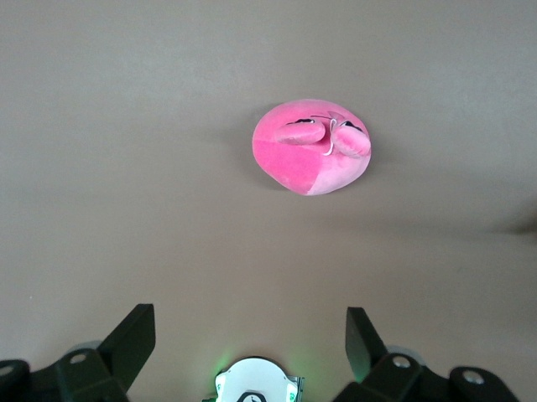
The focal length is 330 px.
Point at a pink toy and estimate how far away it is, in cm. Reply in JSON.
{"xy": [310, 144], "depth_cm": 42.7}
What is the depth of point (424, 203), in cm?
58.3
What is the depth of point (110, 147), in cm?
60.9
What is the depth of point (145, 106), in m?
0.583
